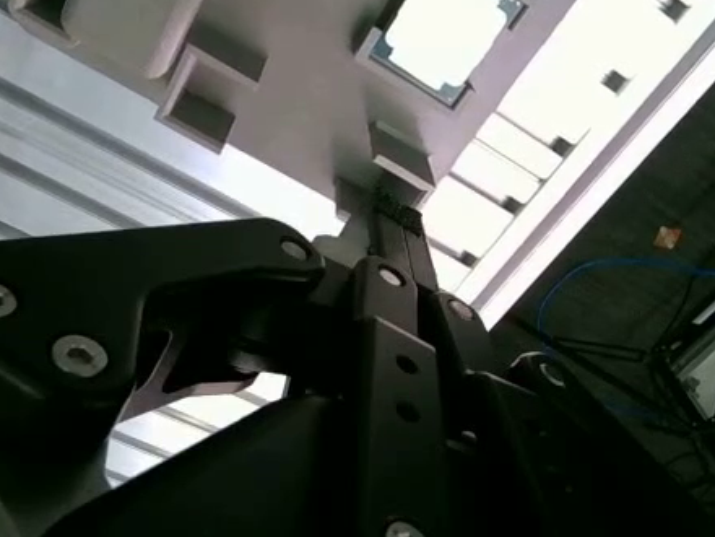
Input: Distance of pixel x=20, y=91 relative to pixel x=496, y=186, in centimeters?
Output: 24.8 centimeters
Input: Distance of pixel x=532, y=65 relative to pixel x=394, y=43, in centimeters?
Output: 7.3 centimeters
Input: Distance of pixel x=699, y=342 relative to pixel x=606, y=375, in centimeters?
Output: 18.4 centimeters
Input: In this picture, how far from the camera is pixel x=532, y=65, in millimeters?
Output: 314 millimeters
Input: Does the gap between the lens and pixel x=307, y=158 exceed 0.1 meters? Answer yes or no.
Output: Yes
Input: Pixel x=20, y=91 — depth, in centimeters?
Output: 31.1 centimeters
